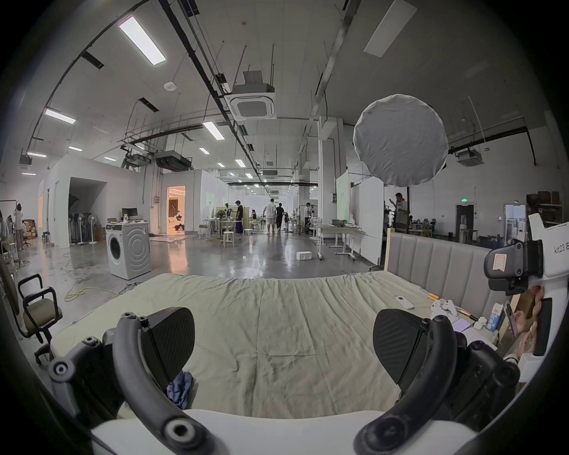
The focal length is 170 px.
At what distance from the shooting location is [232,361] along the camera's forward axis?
429 mm

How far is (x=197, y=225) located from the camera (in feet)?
22.343

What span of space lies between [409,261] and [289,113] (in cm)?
692.8

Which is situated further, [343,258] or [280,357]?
[343,258]

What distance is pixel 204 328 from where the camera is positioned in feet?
1.919

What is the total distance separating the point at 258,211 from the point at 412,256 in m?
7.429

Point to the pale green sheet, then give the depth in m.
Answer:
(276, 313), 0.760 m

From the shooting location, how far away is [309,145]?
24.527 feet

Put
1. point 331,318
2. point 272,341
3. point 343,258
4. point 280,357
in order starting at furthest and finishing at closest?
point 343,258
point 331,318
point 272,341
point 280,357

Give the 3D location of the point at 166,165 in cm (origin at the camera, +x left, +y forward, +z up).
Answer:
(512.4, 580.2, 271.1)

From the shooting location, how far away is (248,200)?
7.972 metres

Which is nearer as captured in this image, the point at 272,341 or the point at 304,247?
the point at 272,341

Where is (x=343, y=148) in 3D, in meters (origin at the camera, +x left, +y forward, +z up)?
(-2.459, 6.280, 3.311)

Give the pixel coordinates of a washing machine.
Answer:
(129, 251)

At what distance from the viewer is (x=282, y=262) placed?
11.241 ft

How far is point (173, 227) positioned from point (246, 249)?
472.8 cm

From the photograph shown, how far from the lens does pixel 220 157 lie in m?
7.750

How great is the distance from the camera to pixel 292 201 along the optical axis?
8.048 m

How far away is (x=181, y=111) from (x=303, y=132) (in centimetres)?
549.7
